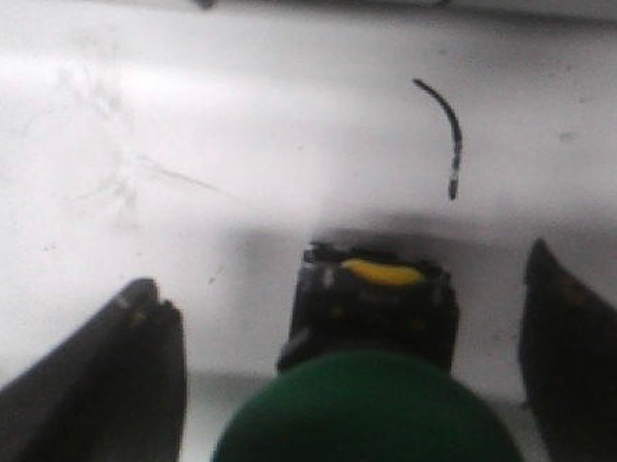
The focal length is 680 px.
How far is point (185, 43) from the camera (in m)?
0.153
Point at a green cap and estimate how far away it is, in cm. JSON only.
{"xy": [368, 418], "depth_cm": 7.9}
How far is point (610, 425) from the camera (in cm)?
8.4
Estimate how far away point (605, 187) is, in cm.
15.2
